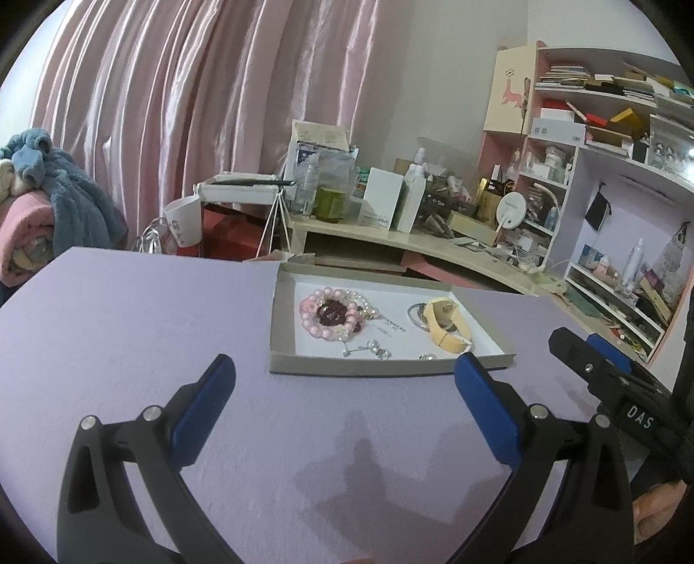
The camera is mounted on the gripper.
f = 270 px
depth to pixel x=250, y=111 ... 30.0 inches
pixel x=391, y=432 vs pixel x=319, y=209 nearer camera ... Pixel x=391, y=432
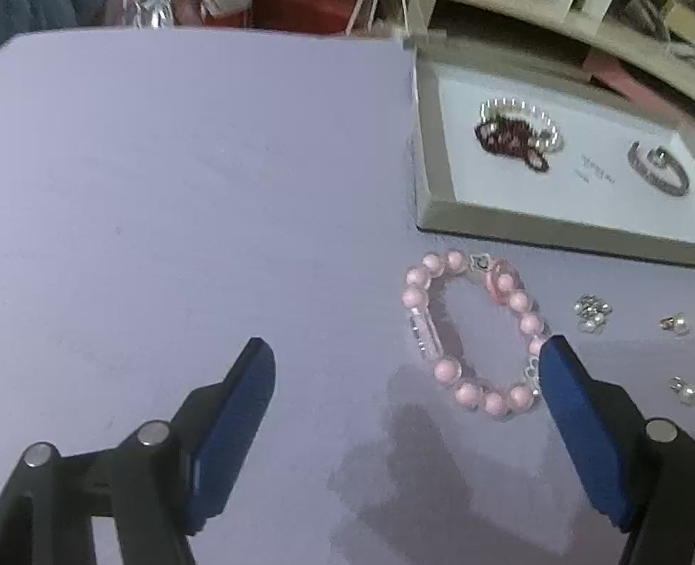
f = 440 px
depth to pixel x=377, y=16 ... 23.2 inches
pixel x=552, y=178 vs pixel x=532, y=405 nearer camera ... Pixel x=532, y=405
